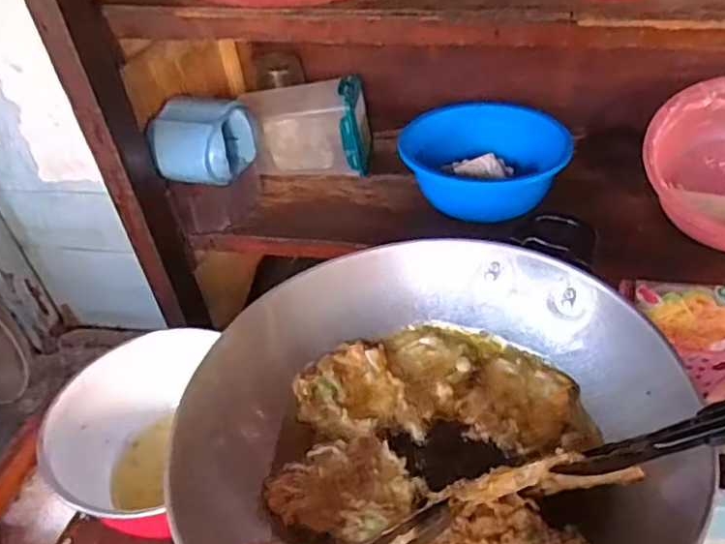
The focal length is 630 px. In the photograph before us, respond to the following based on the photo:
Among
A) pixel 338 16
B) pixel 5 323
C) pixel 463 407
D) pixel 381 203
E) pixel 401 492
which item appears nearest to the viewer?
pixel 401 492

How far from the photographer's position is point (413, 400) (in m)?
0.544

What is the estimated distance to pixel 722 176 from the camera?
0.783 metres

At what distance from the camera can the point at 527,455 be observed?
49.4cm

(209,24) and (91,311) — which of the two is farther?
(91,311)

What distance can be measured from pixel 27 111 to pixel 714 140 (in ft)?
4.322

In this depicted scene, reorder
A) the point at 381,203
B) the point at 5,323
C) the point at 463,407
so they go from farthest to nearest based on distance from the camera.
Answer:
the point at 5,323, the point at 381,203, the point at 463,407

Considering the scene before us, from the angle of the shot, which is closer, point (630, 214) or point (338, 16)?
point (338, 16)

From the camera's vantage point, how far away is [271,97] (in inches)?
36.95

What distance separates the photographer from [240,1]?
2.117 ft

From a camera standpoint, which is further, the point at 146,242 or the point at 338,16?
the point at 146,242

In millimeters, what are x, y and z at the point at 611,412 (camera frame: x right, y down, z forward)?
(210, 119, 511)

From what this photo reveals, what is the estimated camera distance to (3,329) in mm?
1664

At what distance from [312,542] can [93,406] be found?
34.9 centimetres

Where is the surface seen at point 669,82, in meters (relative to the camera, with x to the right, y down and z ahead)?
(0.471, -0.291, 0.930)

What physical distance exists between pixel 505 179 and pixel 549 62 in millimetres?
252

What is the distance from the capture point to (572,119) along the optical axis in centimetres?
99.3

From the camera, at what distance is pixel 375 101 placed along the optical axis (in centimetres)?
104.3

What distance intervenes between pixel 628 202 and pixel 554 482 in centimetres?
51.3

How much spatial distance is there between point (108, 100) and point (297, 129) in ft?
0.865

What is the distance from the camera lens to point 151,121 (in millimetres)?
805

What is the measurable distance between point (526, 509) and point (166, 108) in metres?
0.656

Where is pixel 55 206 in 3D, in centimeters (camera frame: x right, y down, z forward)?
(-72.0, -15.4, 158.9)
